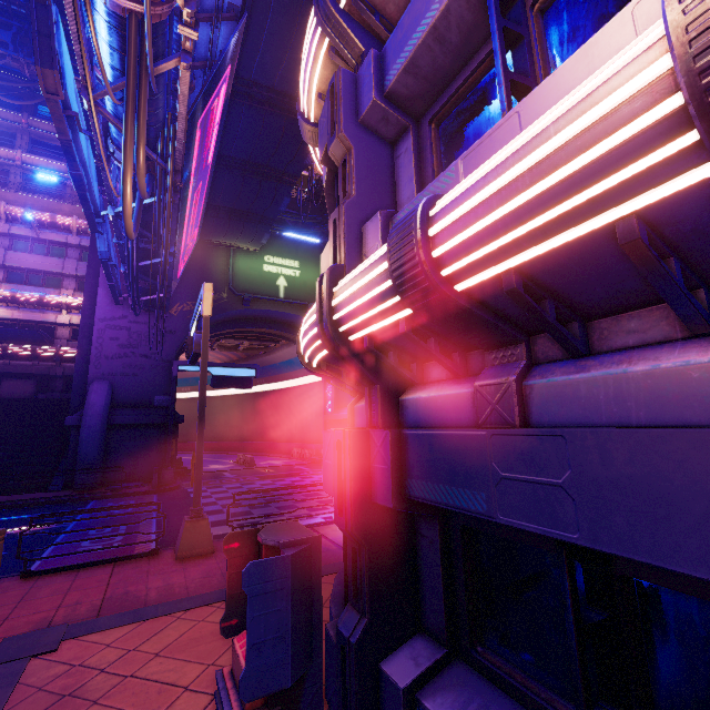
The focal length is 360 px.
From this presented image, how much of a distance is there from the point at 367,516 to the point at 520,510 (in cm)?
177

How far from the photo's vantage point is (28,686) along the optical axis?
4.39 m

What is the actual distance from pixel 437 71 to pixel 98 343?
24751mm

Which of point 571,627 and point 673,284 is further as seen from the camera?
point 571,627

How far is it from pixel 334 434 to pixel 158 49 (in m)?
9.25

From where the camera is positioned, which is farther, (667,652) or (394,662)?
(394,662)

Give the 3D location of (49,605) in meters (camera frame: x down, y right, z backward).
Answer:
(4.55, -5.56, -6.46)

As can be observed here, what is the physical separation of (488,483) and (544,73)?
3538 mm

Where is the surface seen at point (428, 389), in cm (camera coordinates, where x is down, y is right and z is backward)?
(38, 80, -383)

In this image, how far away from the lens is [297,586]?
329cm

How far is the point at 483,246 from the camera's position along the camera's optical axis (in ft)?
7.25

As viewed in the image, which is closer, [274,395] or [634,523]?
[634,523]

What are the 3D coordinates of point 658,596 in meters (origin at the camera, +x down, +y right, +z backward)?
(1.55, 1.95, -2.28)

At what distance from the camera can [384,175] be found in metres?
4.71

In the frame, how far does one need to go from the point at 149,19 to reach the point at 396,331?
6795mm

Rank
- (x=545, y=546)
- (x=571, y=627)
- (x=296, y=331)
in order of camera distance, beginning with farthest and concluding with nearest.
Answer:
(x=296, y=331) → (x=545, y=546) → (x=571, y=627)

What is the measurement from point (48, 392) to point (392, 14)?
3805cm

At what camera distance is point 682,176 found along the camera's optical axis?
4.76ft

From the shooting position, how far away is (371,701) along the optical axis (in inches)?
133

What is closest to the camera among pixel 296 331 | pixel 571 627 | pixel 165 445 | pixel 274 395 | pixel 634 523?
pixel 634 523

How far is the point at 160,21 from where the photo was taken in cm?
719

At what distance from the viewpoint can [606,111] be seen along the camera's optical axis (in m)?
1.55

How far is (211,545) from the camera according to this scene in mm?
8922
